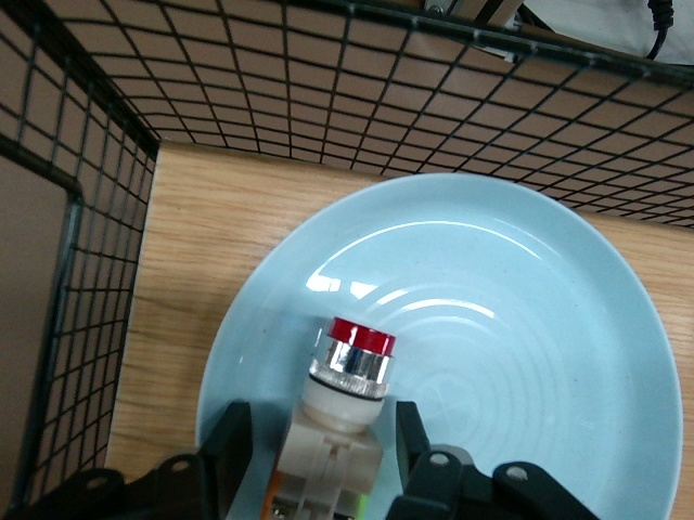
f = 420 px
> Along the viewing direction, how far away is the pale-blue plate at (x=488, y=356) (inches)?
7.0 in.
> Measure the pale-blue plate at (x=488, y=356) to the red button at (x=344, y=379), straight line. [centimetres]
7.4 cm.
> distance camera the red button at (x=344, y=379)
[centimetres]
13.6 cm.
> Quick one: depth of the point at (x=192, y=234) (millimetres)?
166 mm.
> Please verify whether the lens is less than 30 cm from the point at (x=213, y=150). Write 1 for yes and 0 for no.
1
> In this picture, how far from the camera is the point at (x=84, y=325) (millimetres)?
138 mm.
